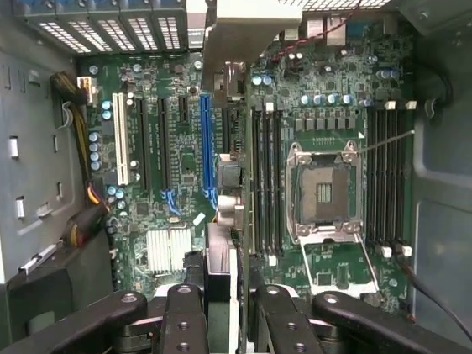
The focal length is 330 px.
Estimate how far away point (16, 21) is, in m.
0.210
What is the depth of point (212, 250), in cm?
13.1
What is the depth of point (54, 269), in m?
0.216
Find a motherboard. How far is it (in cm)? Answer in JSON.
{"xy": [327, 101], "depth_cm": 31.9}
